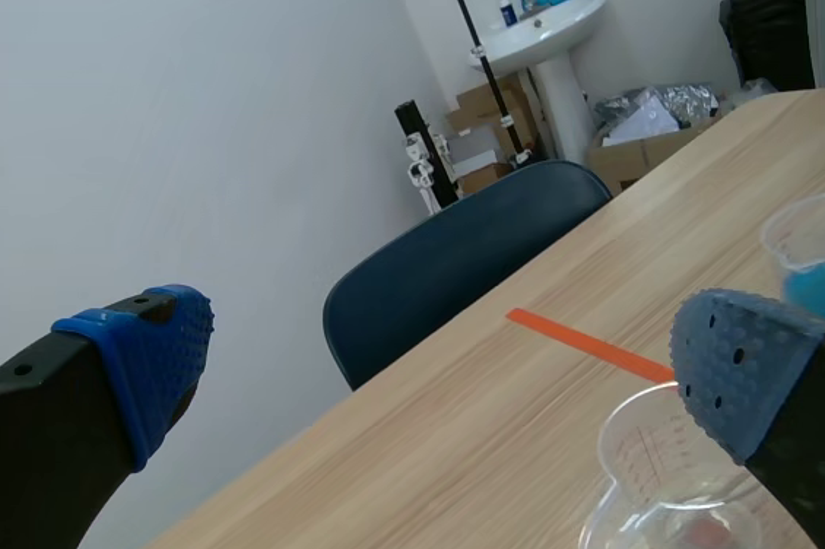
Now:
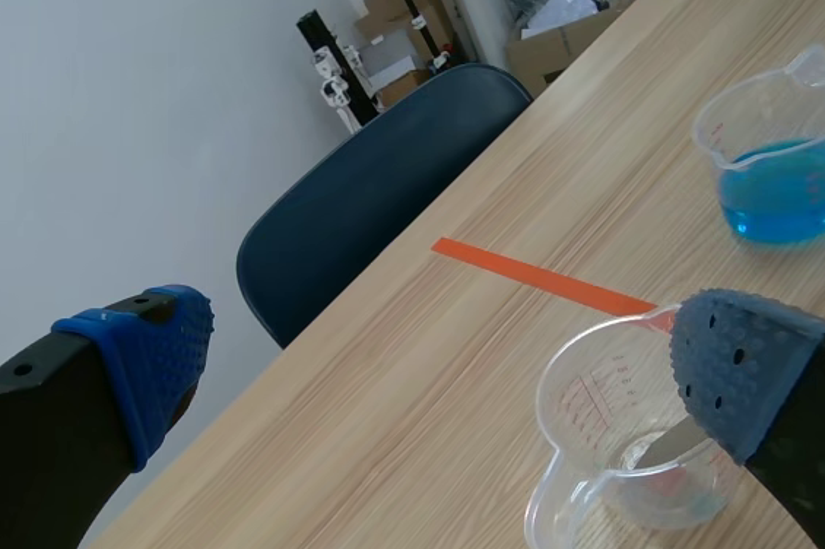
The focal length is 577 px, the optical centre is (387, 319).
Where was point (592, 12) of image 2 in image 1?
[673, 129]
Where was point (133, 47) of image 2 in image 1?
[252, 114]
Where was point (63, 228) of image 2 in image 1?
[167, 260]
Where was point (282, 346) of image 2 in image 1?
[353, 388]
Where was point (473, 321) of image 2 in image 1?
[540, 383]
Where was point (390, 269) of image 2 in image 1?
[465, 330]
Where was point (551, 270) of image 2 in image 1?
[617, 346]
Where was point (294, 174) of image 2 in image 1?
[372, 242]
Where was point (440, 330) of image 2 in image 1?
[507, 387]
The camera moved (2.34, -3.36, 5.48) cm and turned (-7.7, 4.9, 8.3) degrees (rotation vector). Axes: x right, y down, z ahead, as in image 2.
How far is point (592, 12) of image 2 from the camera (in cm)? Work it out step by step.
Match in image 1: (673, 129)
Lens distortion: small
Corrected for the turn = (673, 129) rotated by (7.7, -4.9, -8.3) degrees = (593, 10)
Shift in y = 10 − 12 = -2 px, too small to triangulate
Depth ≈ 209.3 cm
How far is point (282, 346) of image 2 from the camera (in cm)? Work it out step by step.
Match in image 1: (353, 388)
Lens distortion: small
Corrected for the turn = (353, 388) rotated by (7.7, -4.9, -8.3) degrees = (308, 318)
Shift in y = 318 − 346 = -28 px
Pixels from centre = 318 − 319 = -1 px
Depth = (focal length × move down − pixels from centre × move ahead) / shift = (577 × (-3.36) − (-1) × 5.48) / (-28) = (-1938.72 − (-5.48)) / (-28) = -1933.24 / (-28) = 69.0 cm
